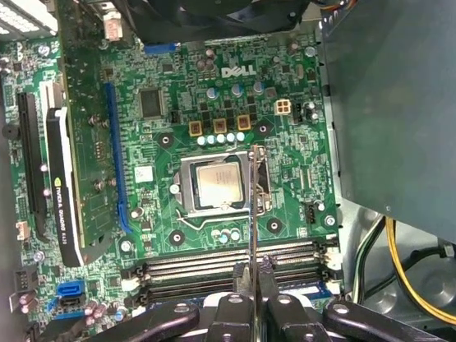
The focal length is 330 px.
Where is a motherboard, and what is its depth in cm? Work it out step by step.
Pixel: (136, 140)
Edges: (11, 165), (328, 149)
Apparent span = sqrt((328 - 11)^2 + (165 - 149)^2) = 317 px
True span ≈ 24.4 cm
Depth = focal length * true span / apparent span = 330 * 24.4 / 317 = 25.4 cm
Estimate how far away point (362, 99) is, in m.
0.206
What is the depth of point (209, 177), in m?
0.246
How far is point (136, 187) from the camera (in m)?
0.250
